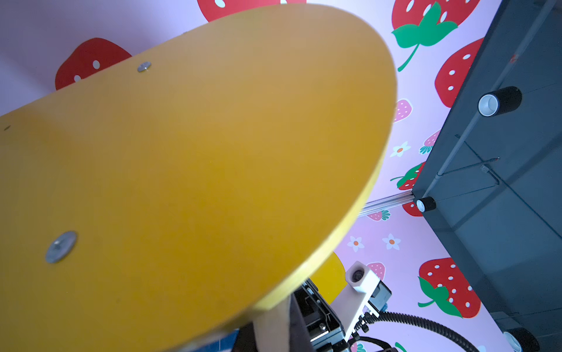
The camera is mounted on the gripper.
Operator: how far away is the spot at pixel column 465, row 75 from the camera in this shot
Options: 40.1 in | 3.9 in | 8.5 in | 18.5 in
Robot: 18.5 in
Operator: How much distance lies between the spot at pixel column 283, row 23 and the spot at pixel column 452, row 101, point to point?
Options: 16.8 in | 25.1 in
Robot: 25.1 in
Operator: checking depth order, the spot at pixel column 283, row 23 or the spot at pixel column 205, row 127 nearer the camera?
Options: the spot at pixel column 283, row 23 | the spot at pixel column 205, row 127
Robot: the spot at pixel column 205, row 127
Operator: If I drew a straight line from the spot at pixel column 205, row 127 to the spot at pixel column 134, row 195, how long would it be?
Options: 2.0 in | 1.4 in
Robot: 1.4 in
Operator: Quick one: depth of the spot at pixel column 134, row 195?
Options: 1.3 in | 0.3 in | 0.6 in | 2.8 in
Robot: 2.8 in
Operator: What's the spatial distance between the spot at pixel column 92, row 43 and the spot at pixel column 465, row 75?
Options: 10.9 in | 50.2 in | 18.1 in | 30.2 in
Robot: 30.2 in
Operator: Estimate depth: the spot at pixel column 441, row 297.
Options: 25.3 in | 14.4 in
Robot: 25.3 in
